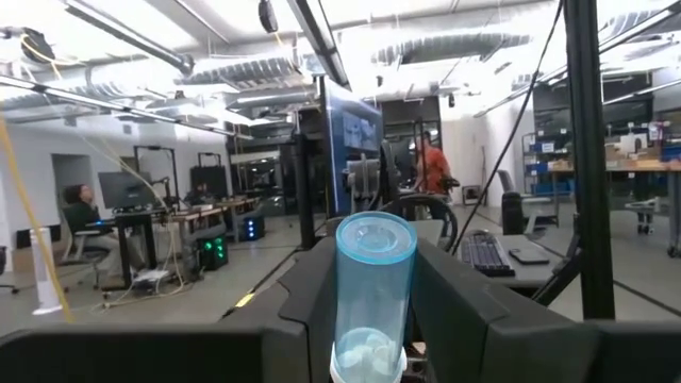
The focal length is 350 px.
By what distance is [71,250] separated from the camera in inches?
177.86

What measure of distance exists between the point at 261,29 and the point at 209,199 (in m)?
2.597

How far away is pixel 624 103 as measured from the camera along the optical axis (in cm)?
508.6

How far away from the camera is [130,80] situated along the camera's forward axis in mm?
4603

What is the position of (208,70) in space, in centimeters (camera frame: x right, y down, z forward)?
(-181.4, -166.5, 460.3)

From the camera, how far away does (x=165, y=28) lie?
4.036 metres

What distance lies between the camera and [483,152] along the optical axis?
217.84 inches

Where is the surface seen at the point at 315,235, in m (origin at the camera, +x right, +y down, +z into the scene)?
(-0.095, 0.141, 1.190)

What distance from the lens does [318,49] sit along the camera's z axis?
3063 mm

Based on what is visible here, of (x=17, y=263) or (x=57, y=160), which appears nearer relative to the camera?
(x=17, y=263)

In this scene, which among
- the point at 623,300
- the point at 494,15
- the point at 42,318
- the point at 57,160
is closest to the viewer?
the point at 623,300

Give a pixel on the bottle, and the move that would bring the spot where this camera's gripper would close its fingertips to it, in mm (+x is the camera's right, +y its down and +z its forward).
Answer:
(366, 346), offset (-3, 28, -4)

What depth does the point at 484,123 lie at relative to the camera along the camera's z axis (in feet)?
18.153

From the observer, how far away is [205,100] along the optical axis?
5.467 meters

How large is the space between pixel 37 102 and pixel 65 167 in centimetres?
93.4

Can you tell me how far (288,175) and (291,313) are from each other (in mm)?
5966

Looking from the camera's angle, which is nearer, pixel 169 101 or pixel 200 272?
pixel 200 272

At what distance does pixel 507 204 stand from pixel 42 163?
5828 mm
